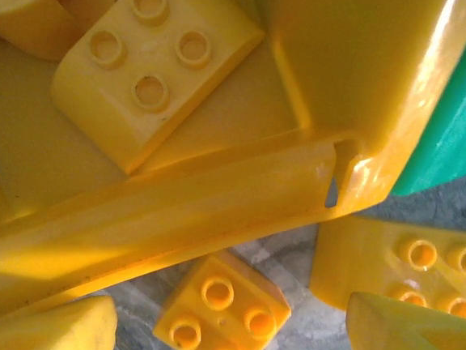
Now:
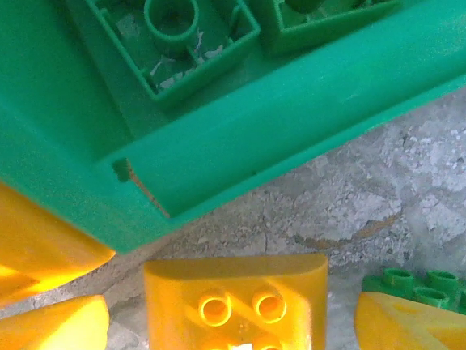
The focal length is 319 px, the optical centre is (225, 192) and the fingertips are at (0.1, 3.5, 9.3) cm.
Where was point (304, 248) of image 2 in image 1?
out of view
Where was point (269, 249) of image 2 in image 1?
[437, 217]
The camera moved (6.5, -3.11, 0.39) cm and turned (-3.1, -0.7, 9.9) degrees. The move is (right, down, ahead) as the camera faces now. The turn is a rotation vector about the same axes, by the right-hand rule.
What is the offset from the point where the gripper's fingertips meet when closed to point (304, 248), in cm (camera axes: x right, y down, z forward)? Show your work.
In image 1: out of view, so can't triangulate
Estimated depth ~ 11.4 cm
Right of the camera = (x - centre x) * depth / focal length = (304 - 225) * 11.4 / 319 = 2.8 cm
Down from the camera = (y - centre y) * depth / focal length = (248 - 192) * 11.4 / 319 = 2.0 cm
From the fingertips = (right, down, depth) - fingertips = (2.8, 2.0, 11.4) - (0.1, 3.5, 9.3) = (2.7, -1.5, 2.1) cm
Between the fingers? no
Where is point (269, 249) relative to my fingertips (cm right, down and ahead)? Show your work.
In image 1: (437, 217)
Lens distortion: small
Without the rotation = (437, 217) rotated by (3.1, 0.7, -9.9) degrees = (442, 162)
Disparity in x = 442 - 269 = 173 px
Pixels from centre = 442 - 225 = 217 px
Depth = (focal length * move right - pixels from centre * move ahead) / disparity = (319 * 6.5 - 217 * 0.39) / 173 = (2073.5 - 84.63) / 173 = 1988.87 / 173 = 11.5 cm
Right of the camera = (x - centre x) * depth / focal length = (269 - 225) * 11.5 / 319 = 1.6 cm
Down from the camera = (y - centre y) * depth / focal length = (249 - 192) * 11.5 / 319 = 2.1 cm
From the fingertips = (right, down, depth) - fingertips = (1.6, 2.1, 11.5) - (0.1, 3.5, 9.3) = (1.5, -1.4, 2.2) cm
Between the fingers? no
